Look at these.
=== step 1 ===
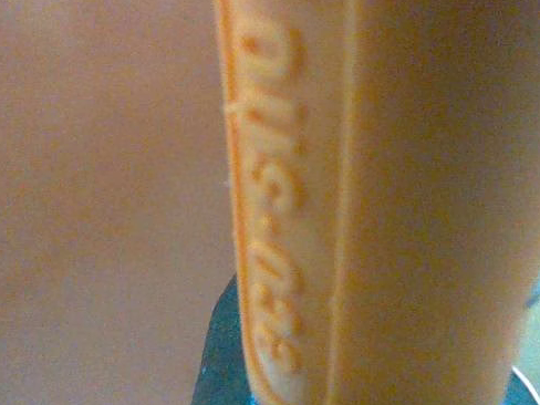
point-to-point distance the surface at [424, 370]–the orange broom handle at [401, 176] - 0.028 meters
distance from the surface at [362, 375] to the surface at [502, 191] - 0.031 meters
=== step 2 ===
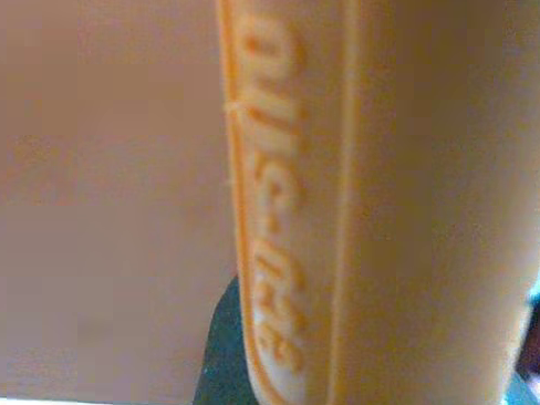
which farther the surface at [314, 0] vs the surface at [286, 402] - the surface at [286, 402]
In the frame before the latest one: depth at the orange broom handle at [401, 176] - 0.051 meters
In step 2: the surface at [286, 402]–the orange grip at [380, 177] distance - 0.037 meters
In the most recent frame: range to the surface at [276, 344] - 0.062 meters
